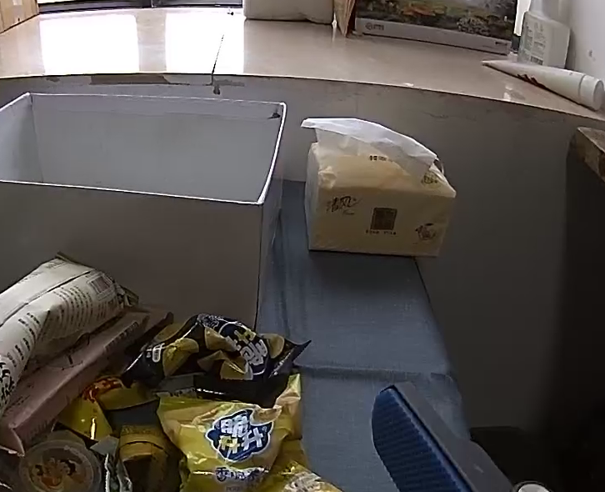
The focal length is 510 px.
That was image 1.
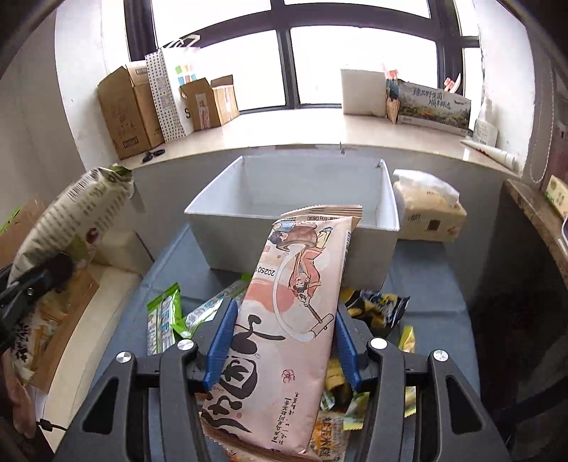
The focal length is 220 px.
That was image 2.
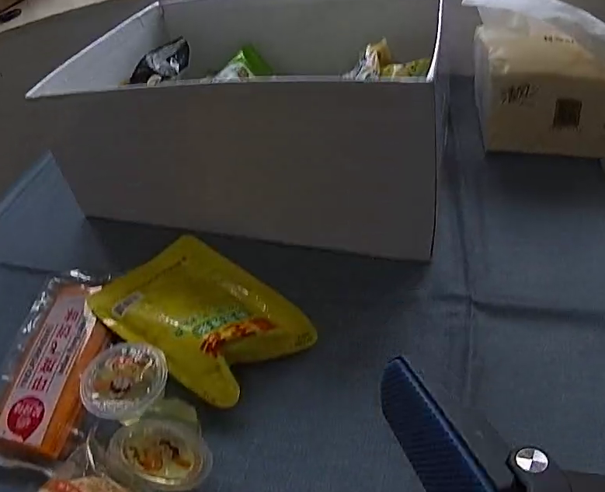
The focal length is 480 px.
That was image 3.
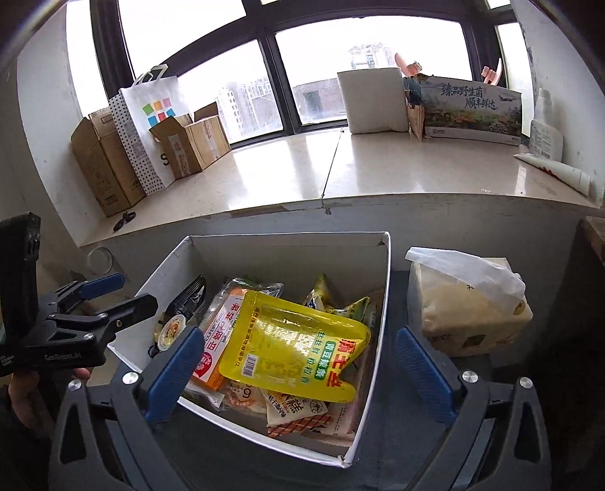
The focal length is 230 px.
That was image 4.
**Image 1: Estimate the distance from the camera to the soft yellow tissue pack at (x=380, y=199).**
47cm

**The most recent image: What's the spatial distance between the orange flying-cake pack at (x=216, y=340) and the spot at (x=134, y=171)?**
73cm

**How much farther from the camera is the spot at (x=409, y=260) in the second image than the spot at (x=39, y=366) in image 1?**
7cm

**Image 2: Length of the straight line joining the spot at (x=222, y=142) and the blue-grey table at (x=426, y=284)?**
56cm

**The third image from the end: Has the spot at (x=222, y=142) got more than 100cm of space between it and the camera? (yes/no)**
no

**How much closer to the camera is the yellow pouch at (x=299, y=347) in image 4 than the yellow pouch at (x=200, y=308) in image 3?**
8cm

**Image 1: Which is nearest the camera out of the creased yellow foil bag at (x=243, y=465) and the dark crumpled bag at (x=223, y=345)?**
the creased yellow foil bag

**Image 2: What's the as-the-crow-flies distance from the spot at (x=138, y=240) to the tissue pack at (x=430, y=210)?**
96cm

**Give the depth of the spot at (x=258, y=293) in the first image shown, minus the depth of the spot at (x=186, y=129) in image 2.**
-33cm

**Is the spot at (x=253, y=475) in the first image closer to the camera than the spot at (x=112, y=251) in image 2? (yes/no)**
yes

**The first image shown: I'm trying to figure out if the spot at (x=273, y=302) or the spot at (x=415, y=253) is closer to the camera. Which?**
the spot at (x=273, y=302)

